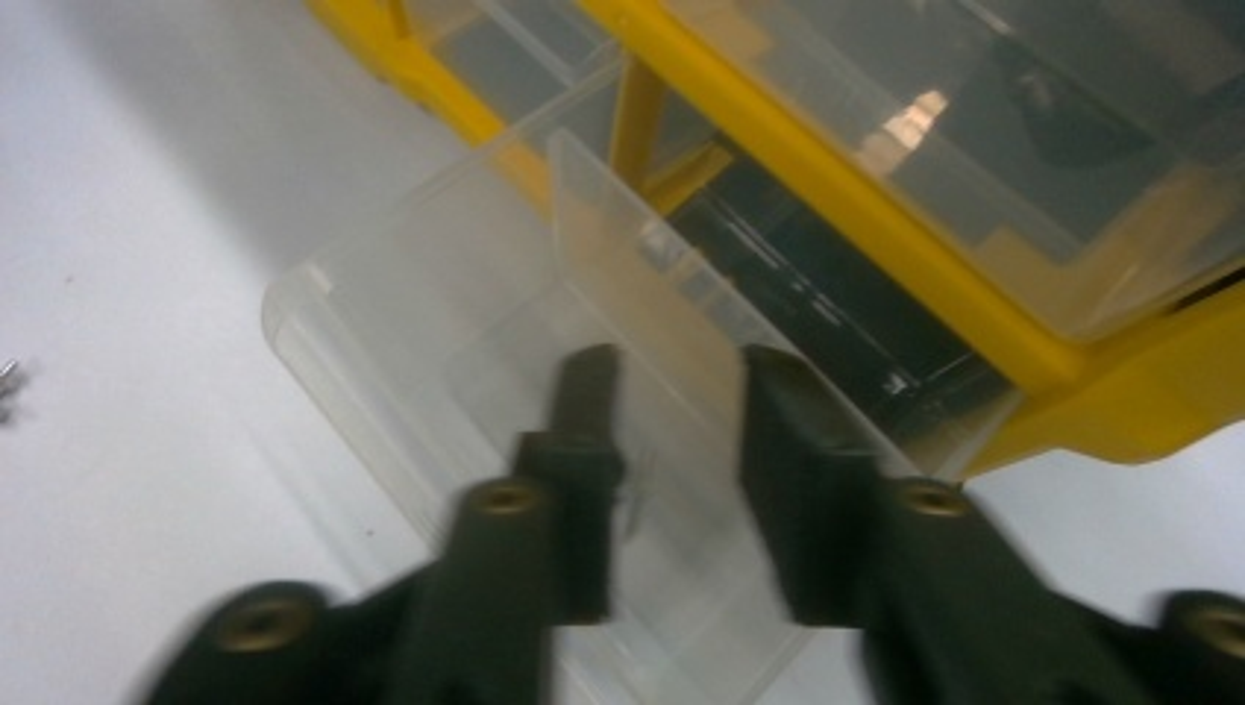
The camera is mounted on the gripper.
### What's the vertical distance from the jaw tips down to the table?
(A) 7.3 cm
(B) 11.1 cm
(B)

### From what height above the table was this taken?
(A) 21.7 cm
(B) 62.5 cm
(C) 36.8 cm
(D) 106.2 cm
(A)

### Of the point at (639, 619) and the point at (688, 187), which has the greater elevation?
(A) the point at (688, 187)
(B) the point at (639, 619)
(A)

